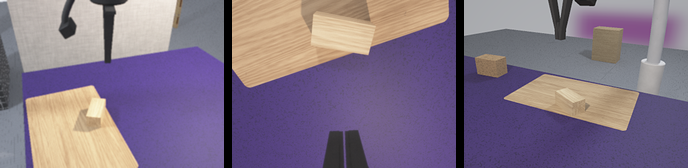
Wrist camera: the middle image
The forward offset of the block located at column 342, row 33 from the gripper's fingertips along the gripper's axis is 0.133 meters.
